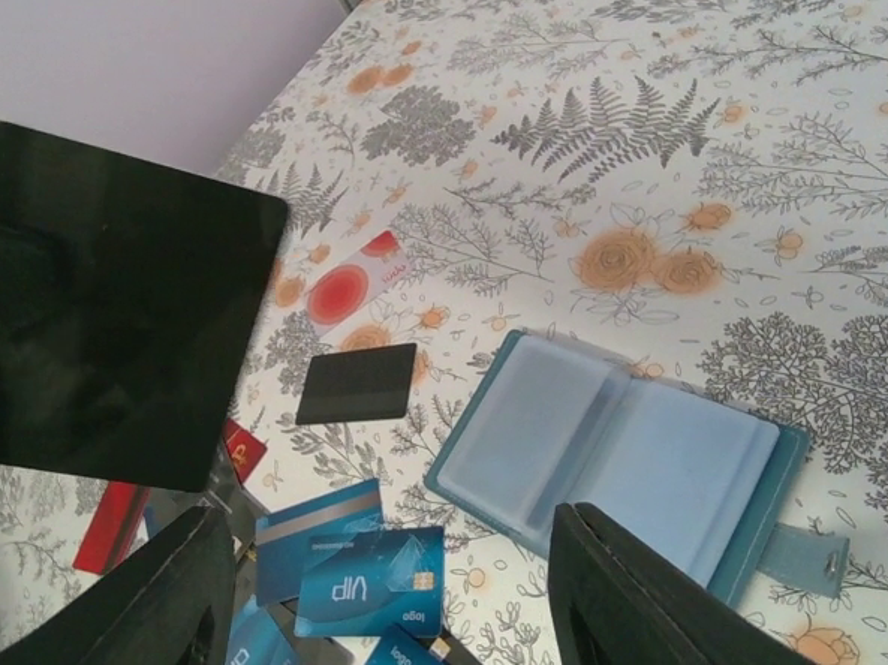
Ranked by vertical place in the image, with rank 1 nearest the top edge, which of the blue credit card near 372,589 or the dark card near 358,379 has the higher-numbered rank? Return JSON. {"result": "the blue credit card"}
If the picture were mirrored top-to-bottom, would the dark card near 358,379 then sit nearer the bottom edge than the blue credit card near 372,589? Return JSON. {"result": "yes"}
